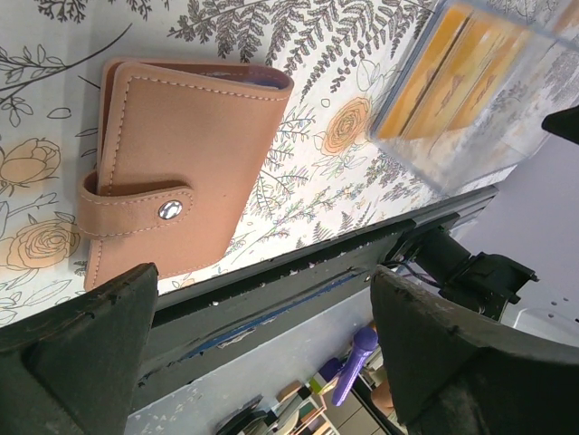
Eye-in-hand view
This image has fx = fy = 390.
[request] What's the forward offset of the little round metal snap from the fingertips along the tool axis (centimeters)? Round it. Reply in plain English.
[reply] Ignoring sideways offset, the little round metal snap is ahead of the fingertips along the gripper's axis by 2 centimeters.
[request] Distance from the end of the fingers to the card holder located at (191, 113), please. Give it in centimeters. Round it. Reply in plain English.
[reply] The straight-line distance between the gripper tips and the card holder is 6 centimeters.
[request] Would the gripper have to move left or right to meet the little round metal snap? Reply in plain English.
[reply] The little round metal snap lies to the gripper's left.
